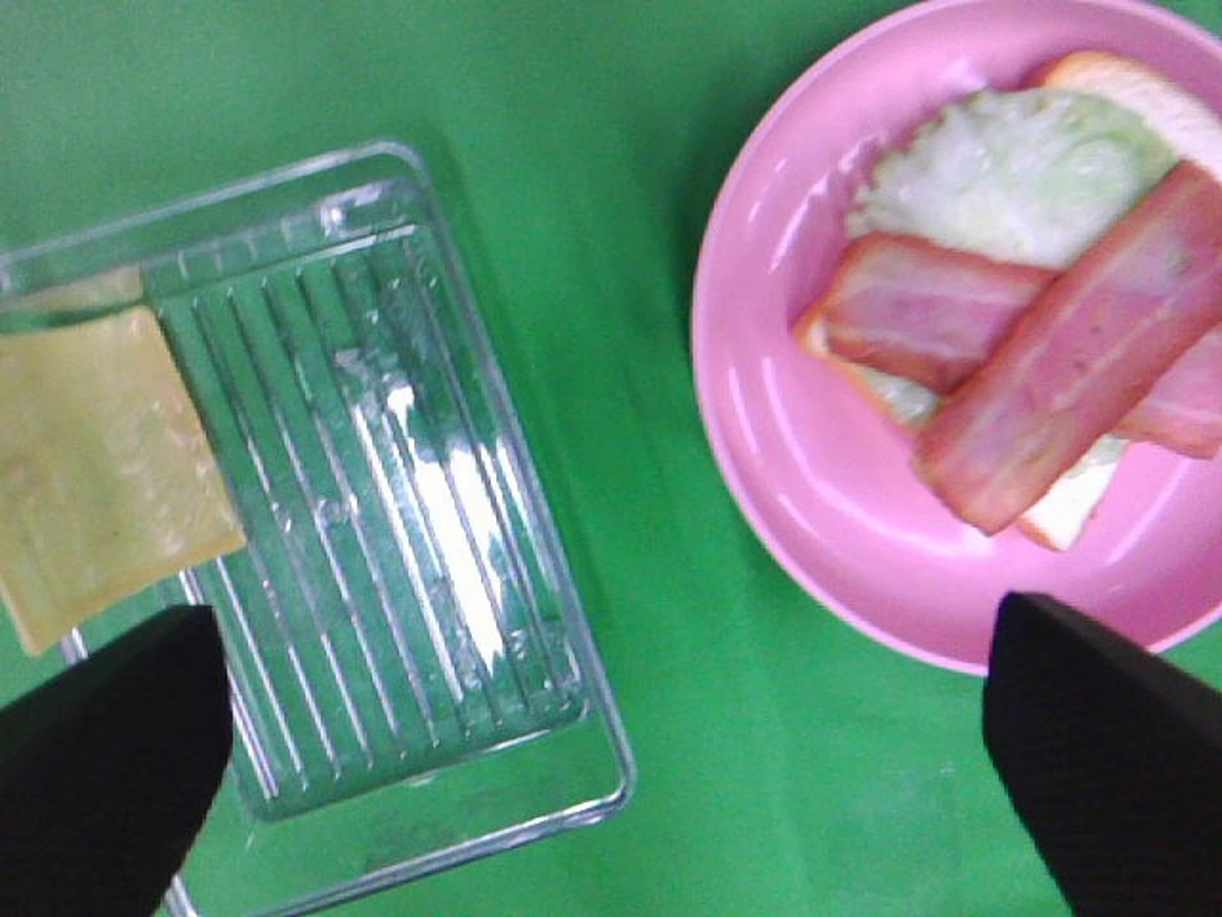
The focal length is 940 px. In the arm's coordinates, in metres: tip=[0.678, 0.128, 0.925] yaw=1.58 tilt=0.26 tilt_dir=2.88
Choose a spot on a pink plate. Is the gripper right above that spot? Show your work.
Pink plate: pixel (812, 463)
Where the gripper would land: (555, 448)
Offset right in the picture ≈ 0.083 m
Offset up in the picture ≈ -0.004 m
Picture right, in the arm's axes = (cos(yaw), sin(yaw)) = (cos(1.58), sin(1.58)) = (-0.009, 1.000)
Picture up, in the arm's axes = (-sin(yaw), cos(yaw)) = (-1.000, -0.009)
Move = offset right × picture right + offset up × picture up = 0.083 × (-0.009, 1.000) + (-0.004) × (-1.000, -0.009) = (0.003, 0.083) m
New position = tip + move = (0.678, 0.128) + (0.003, 0.083) = (0.681, 0.211) m
Distance to move = √(0.003² + 0.083²) = 0.083 m
Lined up (within 0.02 m)? 0.083 ≥ 0.02, so no
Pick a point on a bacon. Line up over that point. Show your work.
Bacon: pixel (1110, 325)
Where the gripper would land: (555, 448)
Offset right in the picture ≈ 0.165 m
Offset up in the picture ≈ 0.042 m
Picture right, in the arm's axes = (cos(yaw), sin(yaw)) = (cos(1.58), sin(1.58)) = (-0.009, 1.000)
Picture up, in the arm's axes = (-sin(yaw), cos(yaw)) = (-1.000, -0.009)
Move = offset right × picture right + offset up × picture up = 0.165 × (-0.009, 1.000) + 0.042 × (-1.000, -0.009) = (-0.043, 0.165) m
New position = tip + move = (0.678, 0.128) + (-0.043, 0.165) = (0.635, 0.293) m
Distance to move = √((-0.043)² + 0.165²) = 0.171 m
Lined up before moving (within 0.02 m)? 0.171 ≥ 0.02, so no
